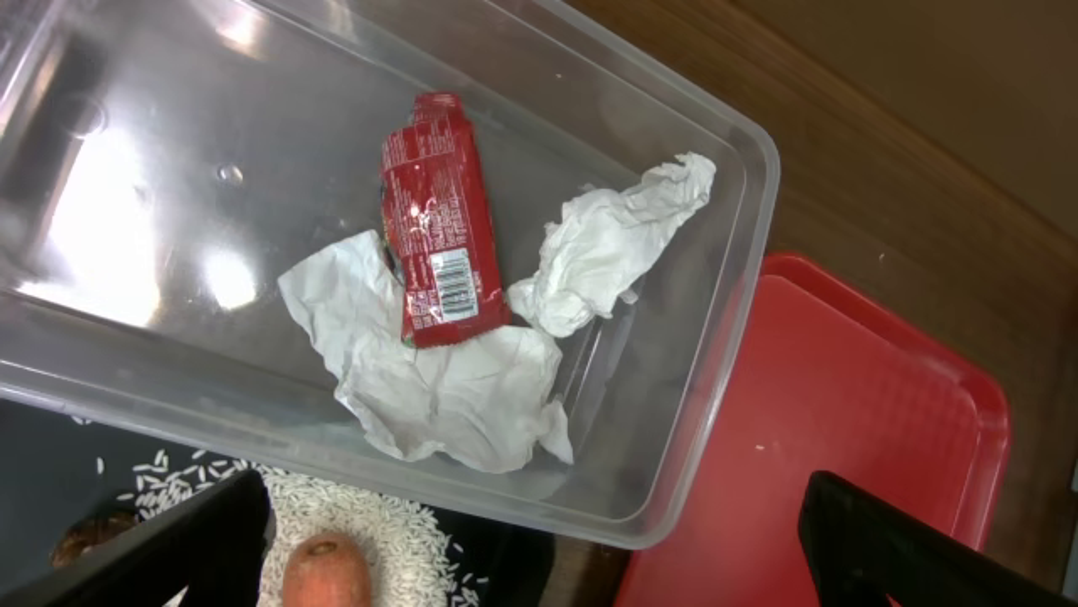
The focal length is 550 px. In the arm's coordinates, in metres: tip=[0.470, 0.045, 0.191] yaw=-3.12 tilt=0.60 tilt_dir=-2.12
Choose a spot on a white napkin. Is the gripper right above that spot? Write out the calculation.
White napkin: pixel (450, 398)
Where the gripper would land: (414, 391)
Offset right in the picture: about 0.018 m
Offset up in the picture: about -0.004 m
Picture right, in the arm's axes = (cos(yaw), sin(yaw)) = (cos(-3.12), sin(-3.12)) = (-1.000, -0.022)
Picture up, in the arm's axes = (-sin(yaw), cos(yaw)) = (0.022, -1.000)
Move = offset right * picture right + offset up * picture up = 0.018 * (-1.000, -0.022) + (-0.004) * (0.022, -1.000) = (-0.018, 0.004) m
Target = tip + move = (0.470, 0.045) + (-0.018, 0.004) = (0.452, 0.049) m
Distance to move = sqrt((-0.018)^2 + 0.004^2) = 0.018 m
Lined up (within 0.02 m)? 0.018 < 0.02, so yes
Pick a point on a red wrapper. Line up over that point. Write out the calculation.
Red wrapper: pixel (435, 211)
Where the gripper would land: (414, 391)
Offset right in the picture: about 0.007 m
Offset up in the picture: about 0.082 m
Picture right, in the arm's axes = (cos(yaw), sin(yaw)) = (cos(-3.12), sin(-3.12)) = (-1.000, -0.022)
Picture up, in the arm's axes = (-sin(yaw), cos(yaw)) = (0.022, -1.000)
Move = offset right * picture right + offset up * picture up = 0.007 * (-1.000, -0.022) + 0.082 * (0.022, -1.000) = (-0.005, -0.082) m
Target = tip + move = (0.470, 0.045) + (-0.005, -0.082) = (0.465, -0.037) m
Distance to move = sqrt((-0.005)^2 + (-0.082)^2) = 0.082 m
Already lined up (within 0.02 m)? 0.082 >= 0.02, so no
